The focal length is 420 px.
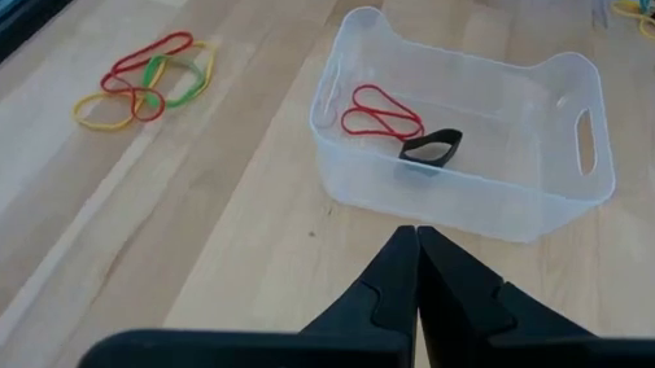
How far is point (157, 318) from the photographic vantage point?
0.274 metres

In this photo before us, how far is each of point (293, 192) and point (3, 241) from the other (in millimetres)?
194

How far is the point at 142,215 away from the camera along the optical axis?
310 millimetres

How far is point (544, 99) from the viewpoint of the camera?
0.347m

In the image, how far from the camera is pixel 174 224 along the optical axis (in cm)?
30.7

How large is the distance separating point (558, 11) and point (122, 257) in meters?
0.502

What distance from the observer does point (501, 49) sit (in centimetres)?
41.8

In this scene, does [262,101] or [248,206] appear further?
[262,101]

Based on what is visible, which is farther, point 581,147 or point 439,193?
point 581,147

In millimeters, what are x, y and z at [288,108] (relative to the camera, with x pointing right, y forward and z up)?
(-33, 366, 66)

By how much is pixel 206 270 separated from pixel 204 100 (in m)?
0.152

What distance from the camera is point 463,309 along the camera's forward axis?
0.064 metres

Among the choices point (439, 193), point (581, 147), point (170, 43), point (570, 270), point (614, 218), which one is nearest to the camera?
point (439, 193)

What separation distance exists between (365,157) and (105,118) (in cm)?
22.7

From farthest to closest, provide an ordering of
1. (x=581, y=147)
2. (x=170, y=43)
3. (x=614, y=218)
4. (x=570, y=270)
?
(x=170, y=43)
(x=581, y=147)
(x=614, y=218)
(x=570, y=270)

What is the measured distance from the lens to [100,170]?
0.328m

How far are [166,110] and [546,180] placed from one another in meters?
0.321

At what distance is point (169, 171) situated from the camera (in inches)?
12.98

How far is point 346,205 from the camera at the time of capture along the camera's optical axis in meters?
0.319

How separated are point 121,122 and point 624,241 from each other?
0.413 meters

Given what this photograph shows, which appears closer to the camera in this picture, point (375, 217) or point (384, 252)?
point (384, 252)

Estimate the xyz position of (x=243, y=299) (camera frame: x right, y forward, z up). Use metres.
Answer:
(-0.054, 0.281, -0.075)

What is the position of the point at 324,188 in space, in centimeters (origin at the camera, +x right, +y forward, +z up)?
(-0.1, 32.6, -0.3)
